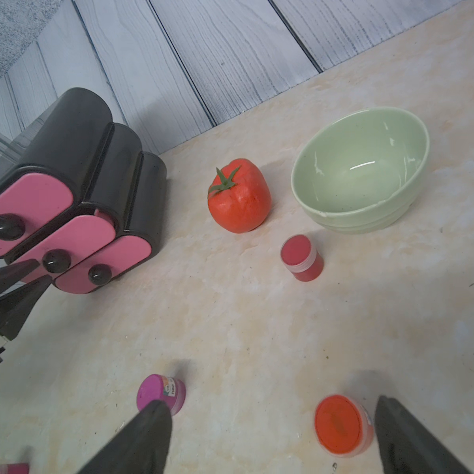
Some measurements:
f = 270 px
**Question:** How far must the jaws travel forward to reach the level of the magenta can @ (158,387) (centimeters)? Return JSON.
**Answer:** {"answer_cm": 10.4}

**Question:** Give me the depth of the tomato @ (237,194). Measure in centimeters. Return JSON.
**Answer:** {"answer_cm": 28.7}

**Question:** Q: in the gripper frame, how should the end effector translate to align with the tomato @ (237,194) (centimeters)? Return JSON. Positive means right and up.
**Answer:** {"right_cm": -4.1, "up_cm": 1.0}

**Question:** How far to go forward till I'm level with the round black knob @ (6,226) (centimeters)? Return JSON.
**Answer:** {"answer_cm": 22.6}

